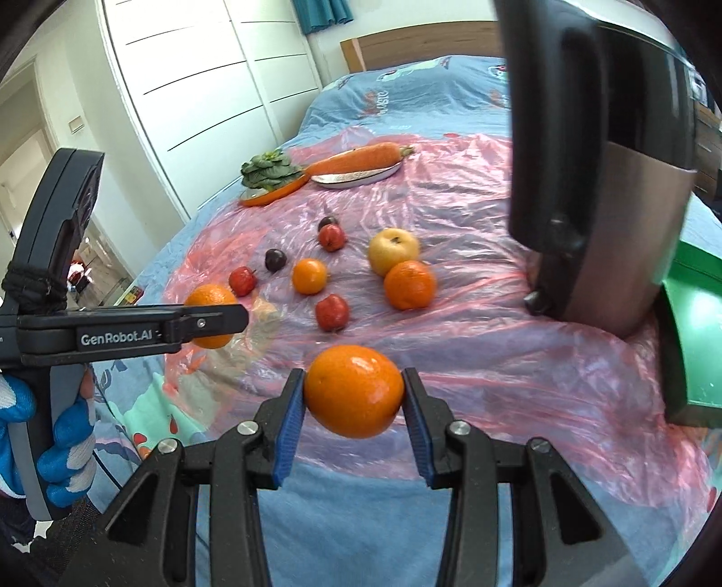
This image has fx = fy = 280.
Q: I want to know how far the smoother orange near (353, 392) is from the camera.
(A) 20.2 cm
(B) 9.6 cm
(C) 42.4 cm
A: (B)
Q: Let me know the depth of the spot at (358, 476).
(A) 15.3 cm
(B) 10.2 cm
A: (A)
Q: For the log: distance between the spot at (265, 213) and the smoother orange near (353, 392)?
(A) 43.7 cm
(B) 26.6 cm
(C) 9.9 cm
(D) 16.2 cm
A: (A)
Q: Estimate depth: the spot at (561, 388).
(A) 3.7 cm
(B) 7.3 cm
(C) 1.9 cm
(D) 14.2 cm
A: (D)
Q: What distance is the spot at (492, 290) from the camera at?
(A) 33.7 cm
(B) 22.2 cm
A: (B)
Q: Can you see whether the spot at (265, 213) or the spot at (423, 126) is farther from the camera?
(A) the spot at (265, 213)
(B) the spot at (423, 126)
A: (B)
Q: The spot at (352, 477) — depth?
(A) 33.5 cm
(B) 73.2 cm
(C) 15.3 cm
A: (C)
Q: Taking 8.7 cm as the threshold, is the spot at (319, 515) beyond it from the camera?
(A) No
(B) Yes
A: (B)
